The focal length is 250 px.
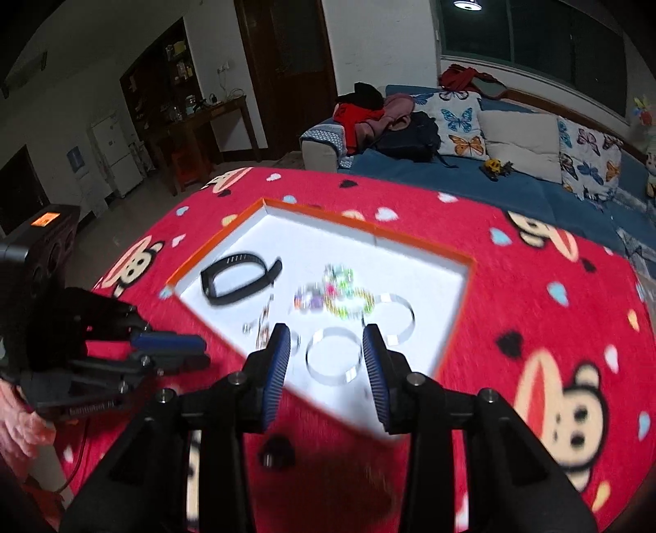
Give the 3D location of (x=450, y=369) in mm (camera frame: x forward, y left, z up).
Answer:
(185, -104, -87)

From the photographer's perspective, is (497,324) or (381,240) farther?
(381,240)

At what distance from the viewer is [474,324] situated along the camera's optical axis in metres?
0.207

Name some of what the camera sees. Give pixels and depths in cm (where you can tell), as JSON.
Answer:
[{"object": "orange-rimmed white tray", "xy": [468, 263], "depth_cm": 22.9}, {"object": "blue sofa", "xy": [492, 185], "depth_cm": 98.4}, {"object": "black wristband", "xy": [238, 279]}]

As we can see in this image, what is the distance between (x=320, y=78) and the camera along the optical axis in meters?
1.783

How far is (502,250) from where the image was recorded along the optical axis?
0.261m

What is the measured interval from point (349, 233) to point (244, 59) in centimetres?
250.5

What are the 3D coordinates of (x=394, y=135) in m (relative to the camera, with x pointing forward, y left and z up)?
(1.215, -0.359, 0.724)

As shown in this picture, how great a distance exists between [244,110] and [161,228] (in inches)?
89.88

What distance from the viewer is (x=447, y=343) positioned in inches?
7.15

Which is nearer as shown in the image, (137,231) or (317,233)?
(317,233)

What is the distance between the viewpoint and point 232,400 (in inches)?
2.54

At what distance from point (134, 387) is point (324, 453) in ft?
0.464

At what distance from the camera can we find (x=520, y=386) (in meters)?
0.154

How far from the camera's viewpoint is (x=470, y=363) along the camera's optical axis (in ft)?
0.602

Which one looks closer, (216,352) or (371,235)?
(216,352)

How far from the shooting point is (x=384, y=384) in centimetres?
8.2

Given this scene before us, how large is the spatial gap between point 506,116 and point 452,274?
5.031ft
